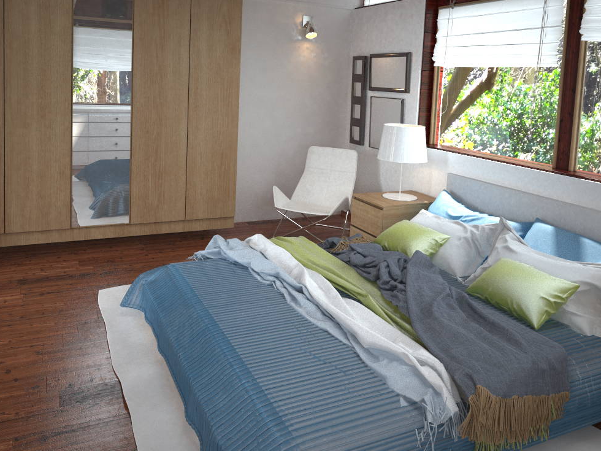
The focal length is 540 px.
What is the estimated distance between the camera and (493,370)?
6.80ft

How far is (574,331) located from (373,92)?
3082 millimetres

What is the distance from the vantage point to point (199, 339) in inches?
98.5

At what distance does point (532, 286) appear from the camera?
2725mm

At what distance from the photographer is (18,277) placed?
12.3ft

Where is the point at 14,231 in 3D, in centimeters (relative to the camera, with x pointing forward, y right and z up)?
(396, -209, -4)

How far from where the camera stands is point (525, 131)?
3738mm

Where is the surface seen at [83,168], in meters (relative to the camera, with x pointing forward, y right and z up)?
(4.06, -1.65, 0.43)

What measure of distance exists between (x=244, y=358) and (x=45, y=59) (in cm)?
276

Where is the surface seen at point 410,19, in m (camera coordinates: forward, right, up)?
(4.50, 0.98, 1.79)

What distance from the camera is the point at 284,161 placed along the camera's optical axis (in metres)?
5.42

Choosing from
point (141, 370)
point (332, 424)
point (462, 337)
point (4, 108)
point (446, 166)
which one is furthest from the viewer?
point (446, 166)

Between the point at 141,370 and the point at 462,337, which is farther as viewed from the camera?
the point at 141,370

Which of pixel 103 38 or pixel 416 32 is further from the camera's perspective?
pixel 416 32

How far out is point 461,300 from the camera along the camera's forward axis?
2.63 m

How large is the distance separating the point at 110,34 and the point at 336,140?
2599mm

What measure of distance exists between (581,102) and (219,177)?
9.10 feet

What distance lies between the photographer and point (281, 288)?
9.53 feet

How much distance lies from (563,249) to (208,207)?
2705 mm

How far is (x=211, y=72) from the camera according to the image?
4.26 meters

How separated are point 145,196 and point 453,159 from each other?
8.11ft

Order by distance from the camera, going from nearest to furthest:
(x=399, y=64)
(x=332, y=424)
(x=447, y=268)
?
1. (x=332, y=424)
2. (x=447, y=268)
3. (x=399, y=64)

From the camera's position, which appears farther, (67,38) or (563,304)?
(67,38)
